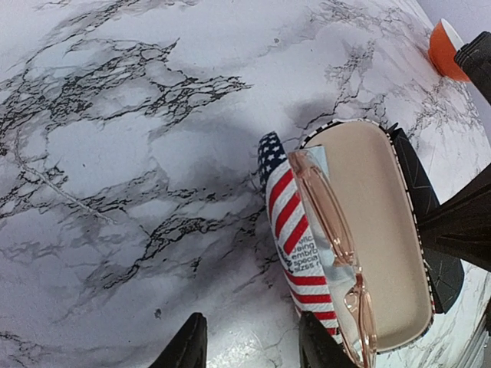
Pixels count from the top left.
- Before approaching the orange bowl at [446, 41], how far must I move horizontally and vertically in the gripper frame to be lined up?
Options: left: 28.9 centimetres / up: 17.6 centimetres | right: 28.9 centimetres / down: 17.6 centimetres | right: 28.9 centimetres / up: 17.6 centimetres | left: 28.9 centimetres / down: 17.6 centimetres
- right: 28.9 centimetres / up: 17.6 centimetres
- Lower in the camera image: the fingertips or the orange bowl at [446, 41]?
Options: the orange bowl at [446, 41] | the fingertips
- the fingertips
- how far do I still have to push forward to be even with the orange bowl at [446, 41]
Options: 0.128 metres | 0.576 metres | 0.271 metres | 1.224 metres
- 0.271 metres
